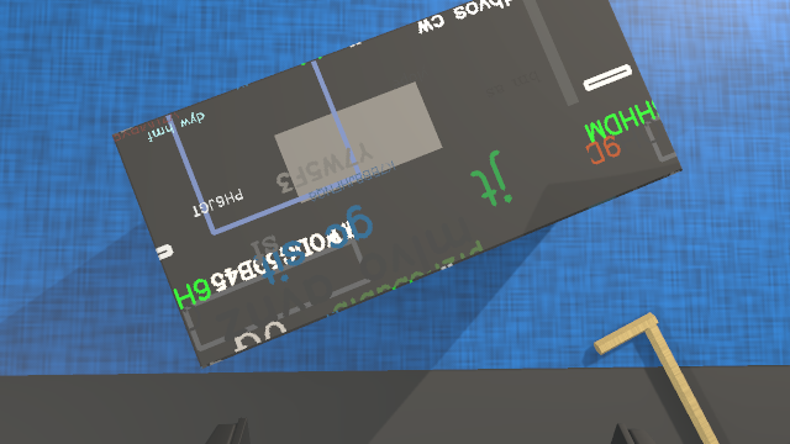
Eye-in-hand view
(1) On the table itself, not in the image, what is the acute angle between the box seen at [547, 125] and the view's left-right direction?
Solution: approximately 22 deg
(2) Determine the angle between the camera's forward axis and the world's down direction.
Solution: approximately 5 deg
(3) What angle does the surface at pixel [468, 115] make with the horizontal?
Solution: approximately 0 deg
